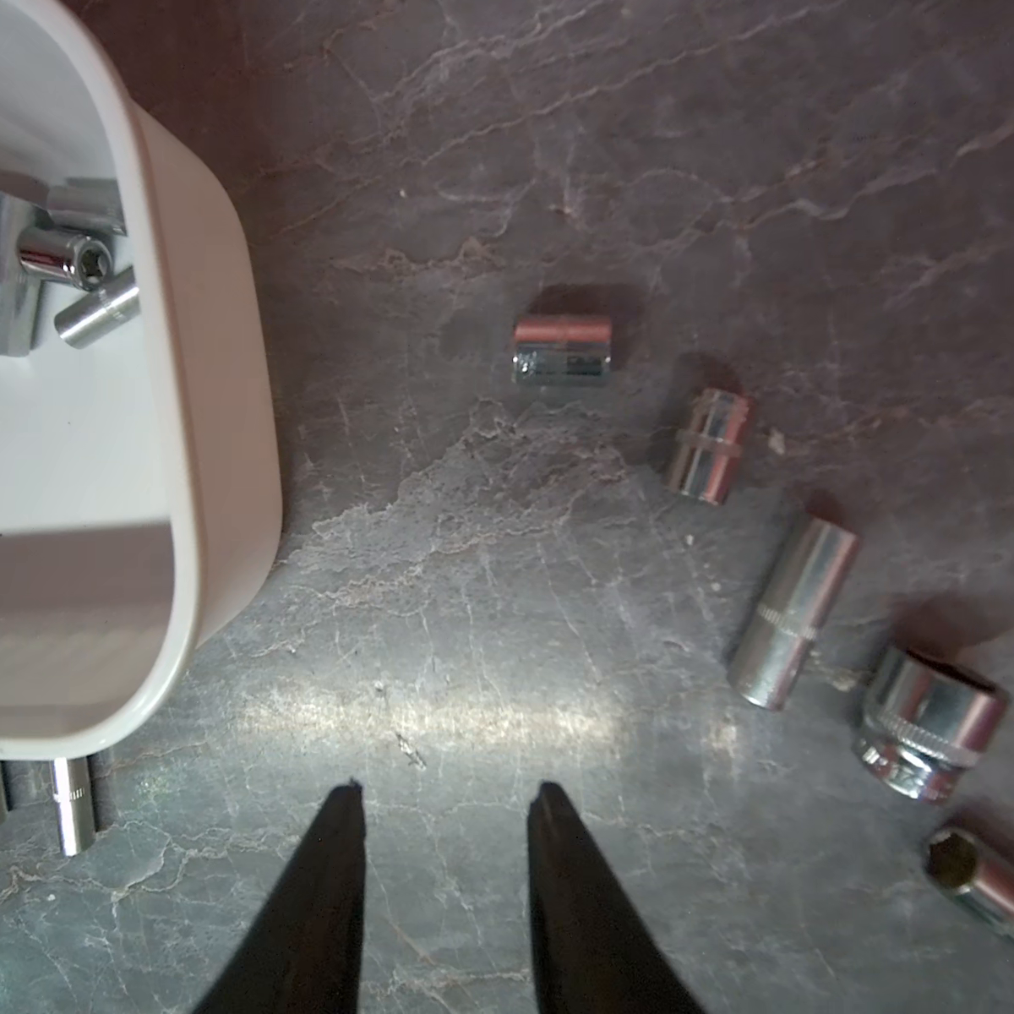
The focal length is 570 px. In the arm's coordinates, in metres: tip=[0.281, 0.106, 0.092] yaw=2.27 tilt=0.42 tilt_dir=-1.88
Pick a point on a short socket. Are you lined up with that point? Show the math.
Short socket: at (934, 709)
Spot straight below the gripper: (505, 644)
Gap right in the picture ~ 0.103 m
Gap up in the picture ~ 0.001 m
Picture right, in the arm's axes = (cos(yaw), sin(yaw)) = (cos(2.27), sin(2.27)) = (-0.644, 0.765)
Picture up, in the arm's axes = (-sin(yaw), cos(yaw)) = (-0.765, -0.644)
Move = gap right * picture right + gap up * picture up = 0.103 * (-0.644, 0.765) + 0.001 * (-0.765, -0.644) = (-0.067, 0.078) m
Goal = tip + move = (0.281, 0.106) + (-0.067, 0.078) = (0.214, 0.184) m
Distance to move = sqrt((-0.067)**2 + 0.078**2) = 0.103 m
Lined up (within 0.02 m)? 0.103 >= 0.02, so no
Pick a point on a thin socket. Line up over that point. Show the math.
Thin socket: at (805, 579)
Spot straight below the gripper: (505, 644)
Gap right in the picture ~ 0.076 m
Gap up in the picture ~ 0.027 m
Picture right, in the arm's axes = (cos(yaw), sin(yaw)) = (cos(2.27), sin(2.27)) = (-0.644, 0.765)
Picture up, in the arm's axes = (-sin(yaw), cos(yaw)) = (-0.765, -0.644)
Move = gap right * picture right + gap up * picture up = 0.076 * (-0.644, 0.765) + 0.027 * (-0.765, -0.644) = (-0.070, 0.041) m
Goal = tip + move = (0.281, 0.106) + (-0.070, 0.041) = (0.211, 0.147) m
Distance to move = sqrt((-0.070)**2 + 0.041**2) = 0.081 m
Lined up before the move (within 0.02 m)? 0.081 >= 0.02, so no
